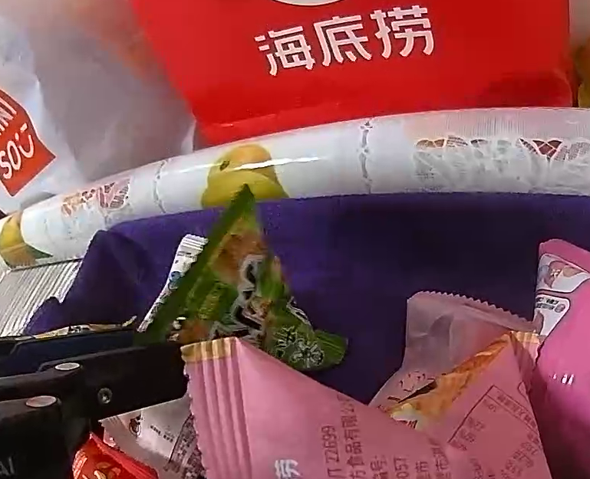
Relative to the camera, point (331, 323) sits at a depth of 20 centimetres.
Point (498, 56) and point (68, 281) differ in depth, and the closer of them is point (498, 56).
In terms of distance to the camera, between point (32, 112) and point (349, 176) the larger belongs to point (32, 112).
